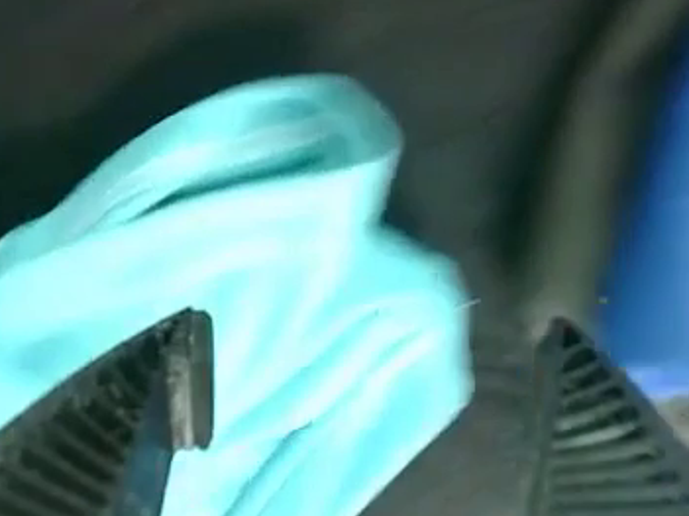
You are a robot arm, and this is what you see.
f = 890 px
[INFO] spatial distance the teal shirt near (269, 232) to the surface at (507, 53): 3.0 inches
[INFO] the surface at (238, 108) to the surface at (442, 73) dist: 2.1 inches
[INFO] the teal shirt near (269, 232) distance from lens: 8.4 inches
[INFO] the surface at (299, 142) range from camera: 8.5 inches
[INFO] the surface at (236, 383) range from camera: 8.9 inches
